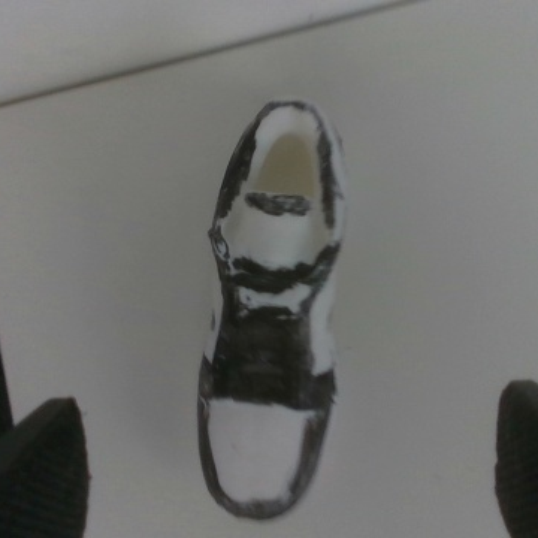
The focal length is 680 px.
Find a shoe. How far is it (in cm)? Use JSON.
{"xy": [269, 299], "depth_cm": 25.1}
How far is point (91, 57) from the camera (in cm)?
31.0
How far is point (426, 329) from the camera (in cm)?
30.1
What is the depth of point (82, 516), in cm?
11.5
